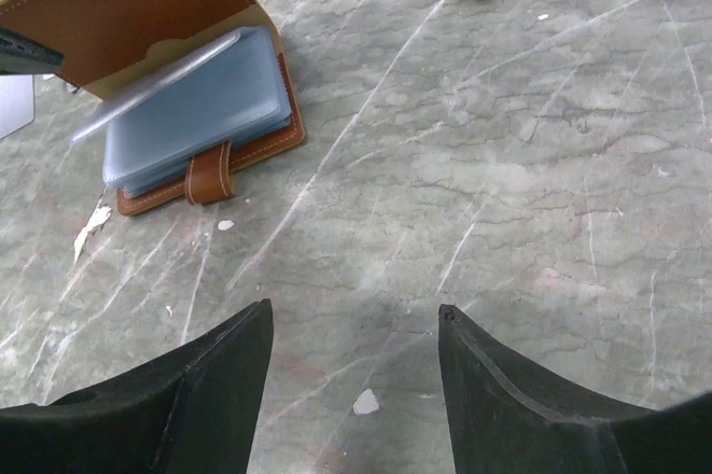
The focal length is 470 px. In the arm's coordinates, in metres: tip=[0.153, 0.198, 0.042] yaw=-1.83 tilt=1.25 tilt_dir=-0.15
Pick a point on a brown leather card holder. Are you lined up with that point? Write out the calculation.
Brown leather card holder: pixel (119, 38)
Going straight down, the gripper lands at: (385, 335)
Error right in the picture ≈ -0.109 m
Error up in the picture ≈ 0.133 m
Picture right, in the arm's axes = (cos(yaw), sin(yaw)) = (cos(-1.83), sin(-1.83)) = (-0.256, -0.967)
Picture up, in the arm's axes = (-sin(yaw), cos(yaw)) = (0.967, -0.256)
Move = error right * picture right + error up * picture up = -0.109 * (-0.256, -0.967) + 0.133 * (0.967, -0.256) = (0.157, 0.071) m
Target = tip + move = (0.153, 0.198) + (0.157, 0.071) = (0.310, 0.269) m
Length of the move = sqrt(0.157^2 + 0.071^2) = 0.172 m
Lined up (within 0.02 m)? 0.172 >= 0.02, so no
